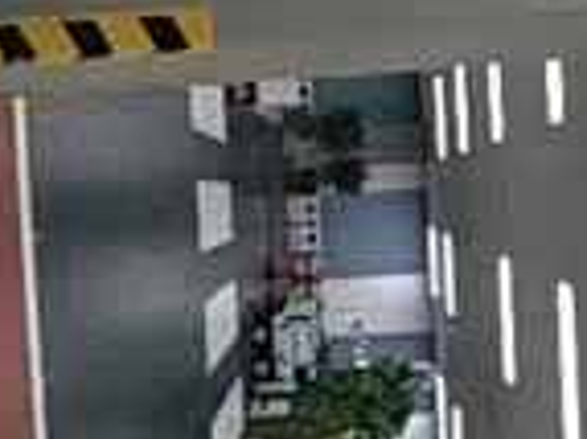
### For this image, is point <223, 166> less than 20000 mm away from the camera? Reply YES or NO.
YES

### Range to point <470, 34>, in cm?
227.8

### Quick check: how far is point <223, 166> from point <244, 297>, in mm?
1692

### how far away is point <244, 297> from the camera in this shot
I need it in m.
9.290

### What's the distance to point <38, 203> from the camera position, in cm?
330.2

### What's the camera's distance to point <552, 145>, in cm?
662.7

